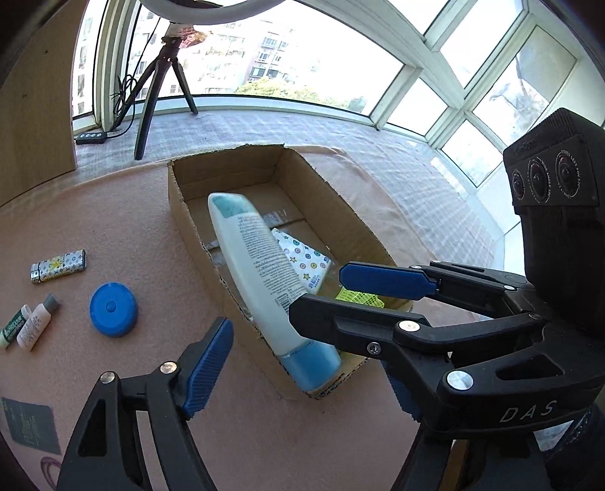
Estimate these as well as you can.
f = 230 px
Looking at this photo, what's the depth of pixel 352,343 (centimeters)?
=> 8 centimeters
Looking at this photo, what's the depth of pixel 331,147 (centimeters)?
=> 48 centimeters
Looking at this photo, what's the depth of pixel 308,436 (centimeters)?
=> 17 centimeters
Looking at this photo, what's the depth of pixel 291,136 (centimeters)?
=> 46 centimeters
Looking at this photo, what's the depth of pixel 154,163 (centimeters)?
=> 26 centimeters
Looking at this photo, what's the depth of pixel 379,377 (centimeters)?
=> 23 centimeters
